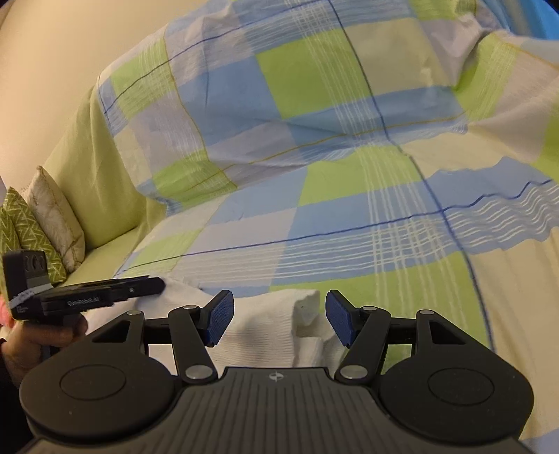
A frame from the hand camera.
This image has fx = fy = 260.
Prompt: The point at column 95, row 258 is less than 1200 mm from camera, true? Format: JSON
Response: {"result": true}

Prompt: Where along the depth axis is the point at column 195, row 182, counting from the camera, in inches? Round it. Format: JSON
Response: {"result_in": 21}

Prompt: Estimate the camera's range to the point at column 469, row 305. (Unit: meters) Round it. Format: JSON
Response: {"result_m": 0.13}

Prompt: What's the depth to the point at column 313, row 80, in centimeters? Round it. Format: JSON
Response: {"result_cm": 41}

